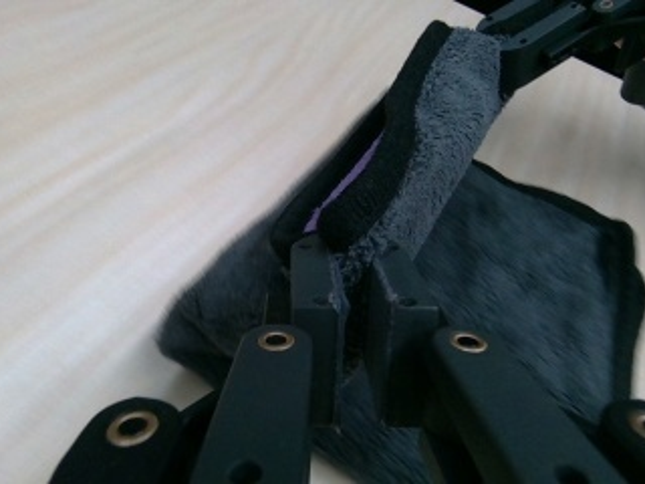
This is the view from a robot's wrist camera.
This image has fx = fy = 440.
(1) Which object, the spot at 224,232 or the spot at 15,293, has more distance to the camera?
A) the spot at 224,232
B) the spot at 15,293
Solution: A
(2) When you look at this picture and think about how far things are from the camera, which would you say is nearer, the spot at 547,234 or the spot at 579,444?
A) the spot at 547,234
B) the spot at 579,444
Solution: B
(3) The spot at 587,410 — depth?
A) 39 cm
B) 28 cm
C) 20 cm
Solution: C
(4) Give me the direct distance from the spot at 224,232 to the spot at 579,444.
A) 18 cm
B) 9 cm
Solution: A
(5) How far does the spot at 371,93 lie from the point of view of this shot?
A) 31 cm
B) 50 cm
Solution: A
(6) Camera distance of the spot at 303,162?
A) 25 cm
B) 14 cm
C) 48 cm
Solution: A
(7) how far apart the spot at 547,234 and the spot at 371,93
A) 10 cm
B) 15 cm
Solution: B
